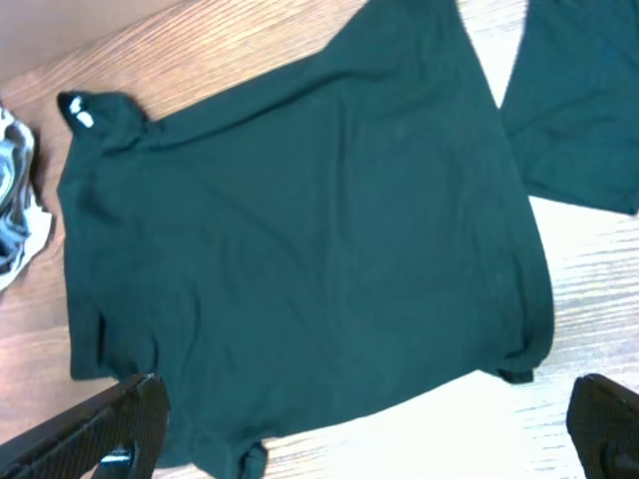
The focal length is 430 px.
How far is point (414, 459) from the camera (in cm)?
44.1
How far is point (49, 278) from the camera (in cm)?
60.0
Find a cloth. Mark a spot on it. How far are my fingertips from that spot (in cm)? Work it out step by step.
Where the fingertips would meet: at (366, 396), depth ≈ 9.5 cm
Cloth: at (305, 261), depth ≈ 48.4 cm
Forward = object depth - fingertip depth = 48.4 - 9.5 = 38.9 cm
Right of the fingertips ≈ -6.9 cm
Down from the fingertips ≈ -0.8 cm
Distance = √(forward² + right² + down²) = √(38.9² + (-6.9)² + (-0.8)²) = 39.5 cm
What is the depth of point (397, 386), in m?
0.445
